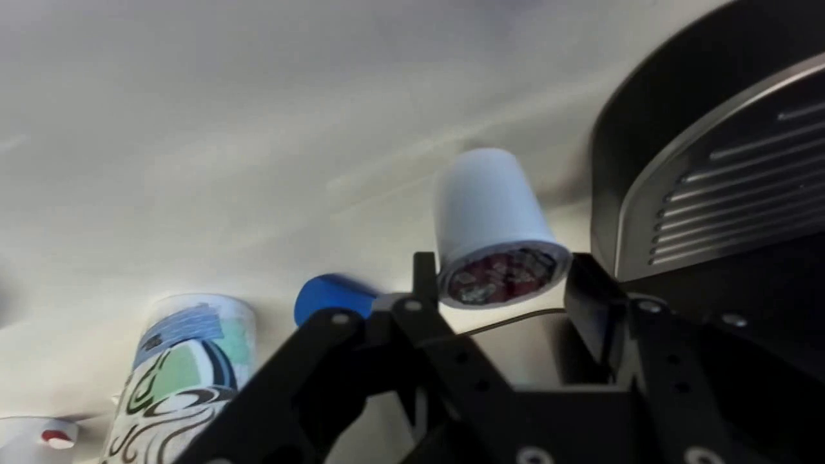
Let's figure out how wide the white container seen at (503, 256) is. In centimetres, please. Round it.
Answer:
4 centimetres.
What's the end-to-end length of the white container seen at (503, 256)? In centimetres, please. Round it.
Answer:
6 centimetres.
